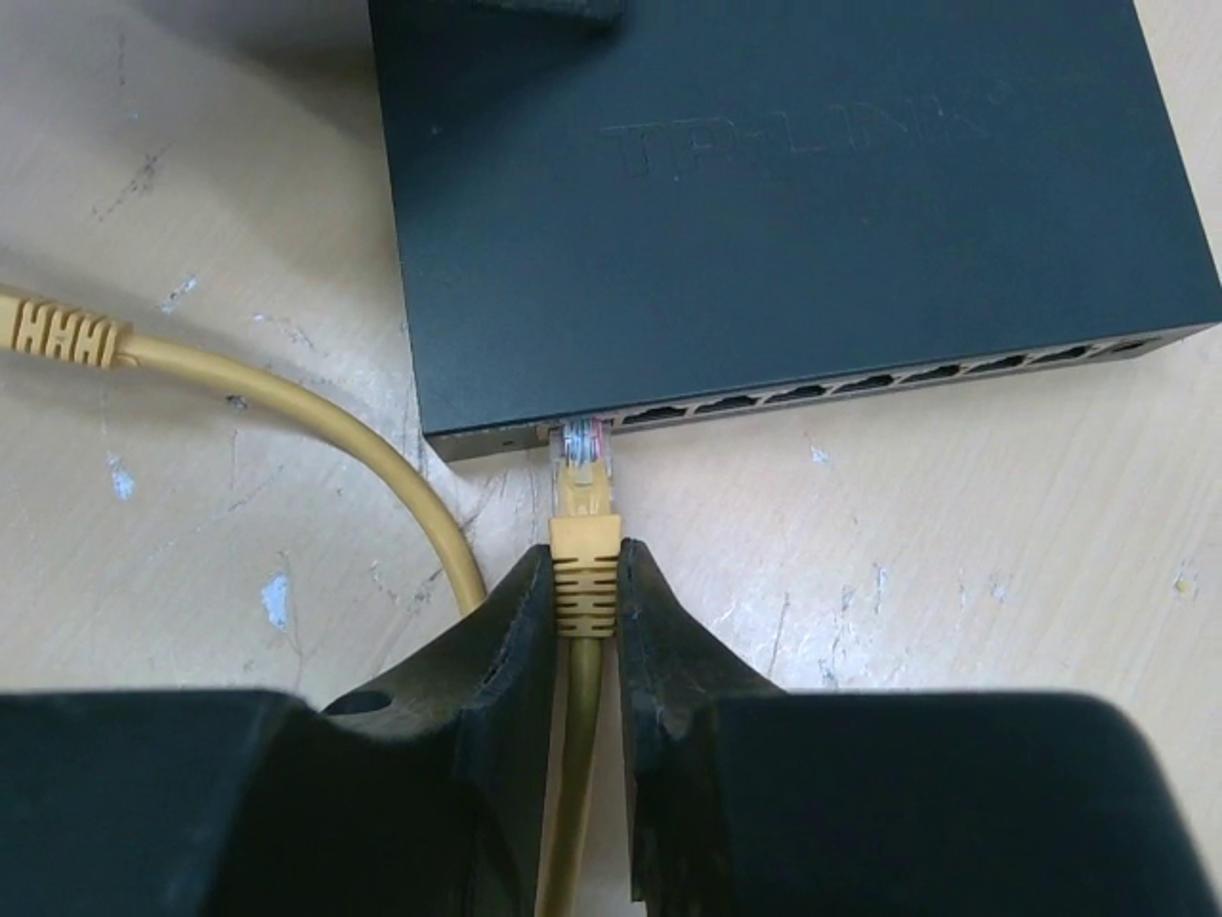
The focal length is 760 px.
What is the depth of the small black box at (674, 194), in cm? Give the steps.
Real size: about 15.0 cm
Edges: (400, 231), (1170, 128)
Size in the image = sqrt((1170 - 400)^2 + (231 - 128)^2) = 777 px
Distance = focal length * real size / size in the image = 760 * 15.0 / 777 = 14.7 cm
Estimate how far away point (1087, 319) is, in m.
0.140
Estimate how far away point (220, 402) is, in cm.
15.0
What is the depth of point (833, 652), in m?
0.150
